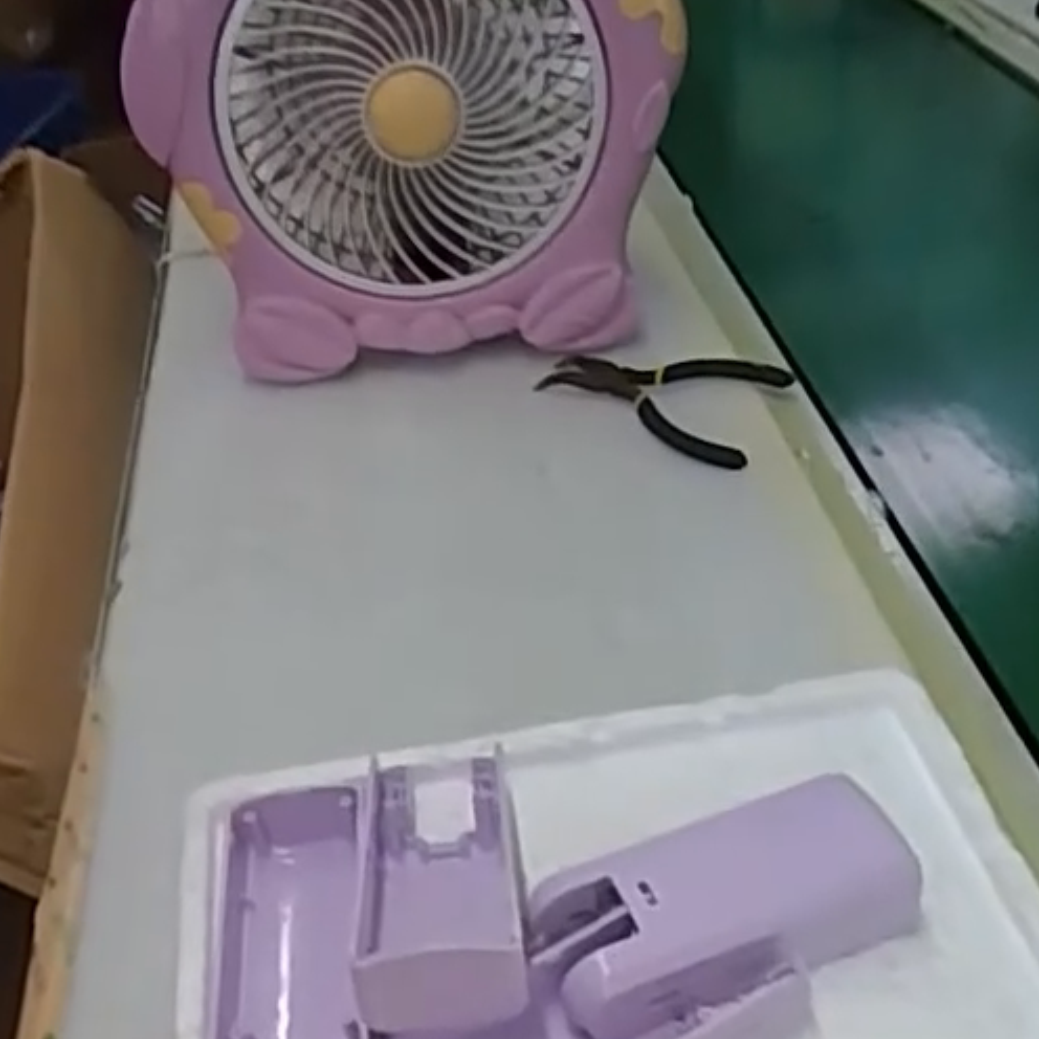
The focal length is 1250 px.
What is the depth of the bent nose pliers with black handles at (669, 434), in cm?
62.2
